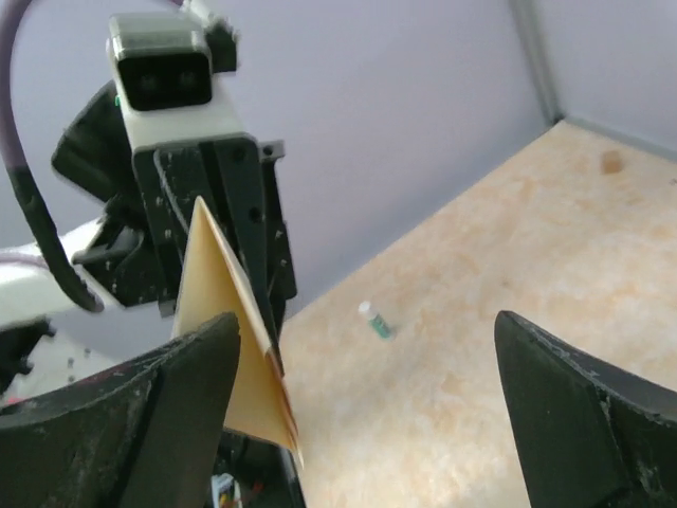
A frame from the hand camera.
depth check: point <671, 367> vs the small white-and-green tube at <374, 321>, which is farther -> small white-and-green tube at <374, 321>
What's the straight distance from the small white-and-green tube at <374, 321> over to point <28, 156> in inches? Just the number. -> 21.2
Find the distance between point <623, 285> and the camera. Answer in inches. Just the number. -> 21.6
